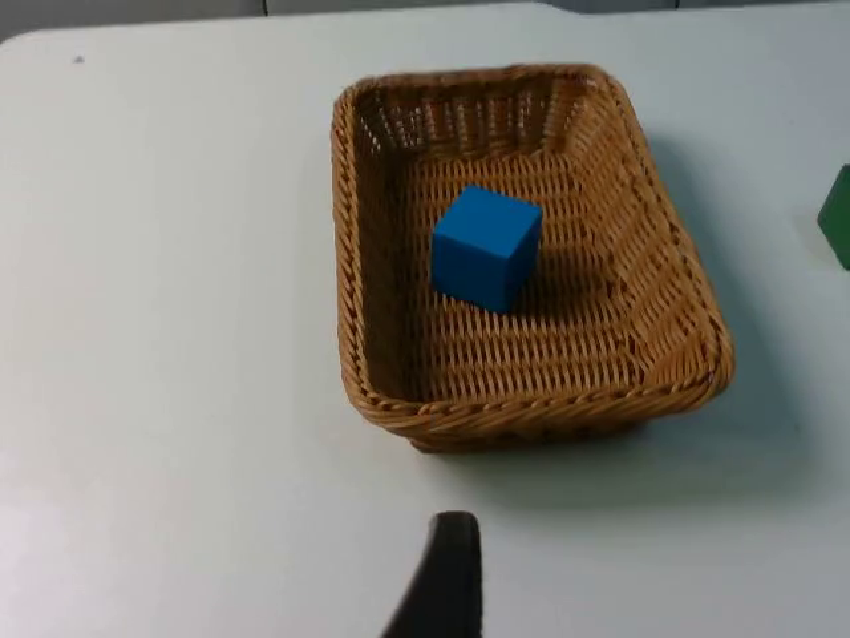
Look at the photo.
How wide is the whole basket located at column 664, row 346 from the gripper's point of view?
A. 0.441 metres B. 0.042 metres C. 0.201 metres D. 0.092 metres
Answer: C. 0.201 metres
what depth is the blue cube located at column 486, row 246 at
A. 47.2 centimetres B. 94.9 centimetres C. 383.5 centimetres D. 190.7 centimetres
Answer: A. 47.2 centimetres
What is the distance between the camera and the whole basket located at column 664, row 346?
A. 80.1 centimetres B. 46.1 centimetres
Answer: B. 46.1 centimetres
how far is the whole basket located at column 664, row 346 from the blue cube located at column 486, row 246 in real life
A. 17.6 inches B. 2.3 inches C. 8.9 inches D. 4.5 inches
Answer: D. 4.5 inches
